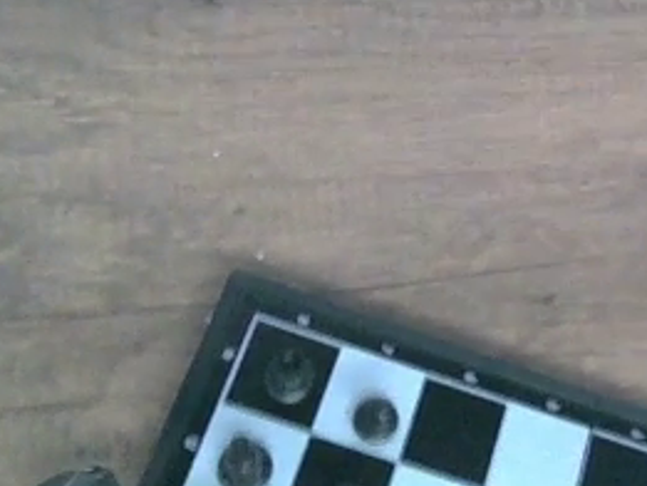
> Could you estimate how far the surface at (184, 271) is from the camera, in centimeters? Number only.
38.0
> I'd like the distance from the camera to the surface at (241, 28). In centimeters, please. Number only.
41.8
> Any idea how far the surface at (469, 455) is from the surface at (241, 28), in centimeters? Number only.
20.0
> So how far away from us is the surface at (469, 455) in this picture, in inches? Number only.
13.5
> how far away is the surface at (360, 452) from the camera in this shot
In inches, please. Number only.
13.5
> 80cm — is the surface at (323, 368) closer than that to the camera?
yep
